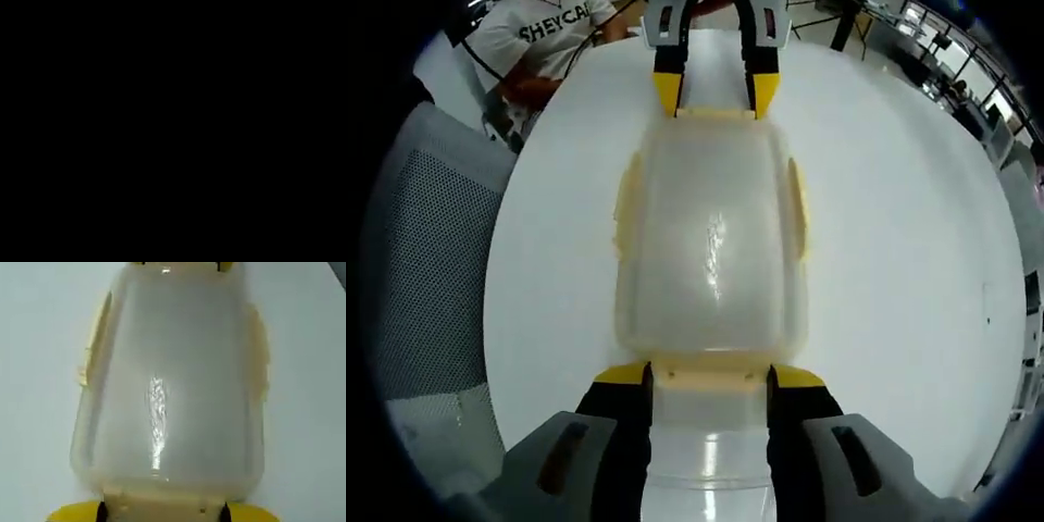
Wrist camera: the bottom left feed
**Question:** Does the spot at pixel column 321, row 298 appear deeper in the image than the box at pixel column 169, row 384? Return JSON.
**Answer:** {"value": true}

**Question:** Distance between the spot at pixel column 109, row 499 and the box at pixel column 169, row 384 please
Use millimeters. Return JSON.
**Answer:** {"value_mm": 77}

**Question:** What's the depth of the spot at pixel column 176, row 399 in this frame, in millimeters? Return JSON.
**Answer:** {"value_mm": 146}

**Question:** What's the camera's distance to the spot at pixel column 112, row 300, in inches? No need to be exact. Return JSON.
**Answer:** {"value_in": 7}

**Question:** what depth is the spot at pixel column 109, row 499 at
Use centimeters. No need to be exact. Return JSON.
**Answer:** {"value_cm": 11}

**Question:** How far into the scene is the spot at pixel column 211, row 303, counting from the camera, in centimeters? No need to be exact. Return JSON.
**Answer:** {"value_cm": 18}

